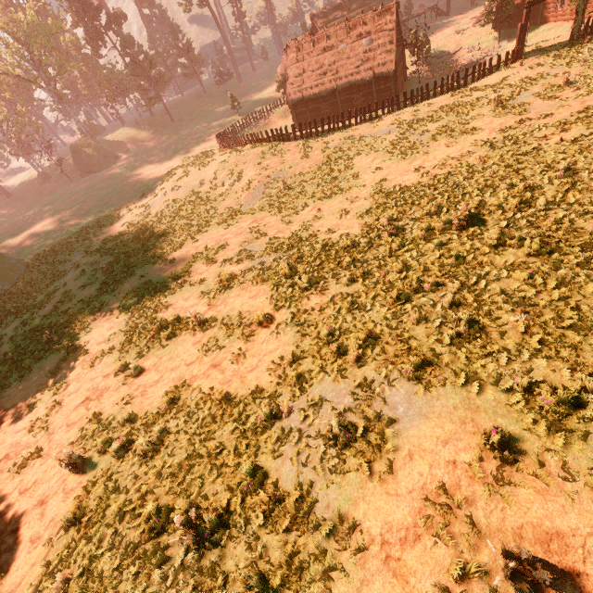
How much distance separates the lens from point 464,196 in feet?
40.8

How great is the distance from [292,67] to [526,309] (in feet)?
129

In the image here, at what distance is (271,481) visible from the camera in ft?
20.6

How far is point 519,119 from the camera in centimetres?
1652

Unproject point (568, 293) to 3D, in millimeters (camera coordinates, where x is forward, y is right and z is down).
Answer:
(6465, 5929, -71)

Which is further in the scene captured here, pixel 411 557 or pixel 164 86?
pixel 164 86

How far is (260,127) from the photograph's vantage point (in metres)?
41.6

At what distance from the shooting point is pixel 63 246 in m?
29.6

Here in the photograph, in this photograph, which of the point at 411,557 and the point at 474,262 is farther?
the point at 474,262

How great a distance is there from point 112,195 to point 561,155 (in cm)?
4356

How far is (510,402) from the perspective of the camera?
530cm

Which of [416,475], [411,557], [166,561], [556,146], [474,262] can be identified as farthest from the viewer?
[556,146]

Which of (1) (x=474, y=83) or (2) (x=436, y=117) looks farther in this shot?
(1) (x=474, y=83)

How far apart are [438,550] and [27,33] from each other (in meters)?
70.5

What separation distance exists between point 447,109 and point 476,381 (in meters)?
22.8

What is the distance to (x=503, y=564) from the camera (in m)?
3.65

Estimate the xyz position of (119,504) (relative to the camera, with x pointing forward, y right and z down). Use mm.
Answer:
(7371, -4411, 5171)

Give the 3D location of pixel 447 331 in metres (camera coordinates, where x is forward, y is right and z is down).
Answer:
(7.07, 3.61, 0.83)

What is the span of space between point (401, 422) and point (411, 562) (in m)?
2.12

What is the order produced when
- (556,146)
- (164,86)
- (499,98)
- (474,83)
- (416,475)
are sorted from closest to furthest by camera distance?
1. (416,475)
2. (556,146)
3. (499,98)
4. (474,83)
5. (164,86)

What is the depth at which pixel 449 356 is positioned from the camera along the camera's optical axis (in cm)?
654

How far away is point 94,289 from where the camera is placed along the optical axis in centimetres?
1988

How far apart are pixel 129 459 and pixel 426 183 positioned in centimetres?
1702
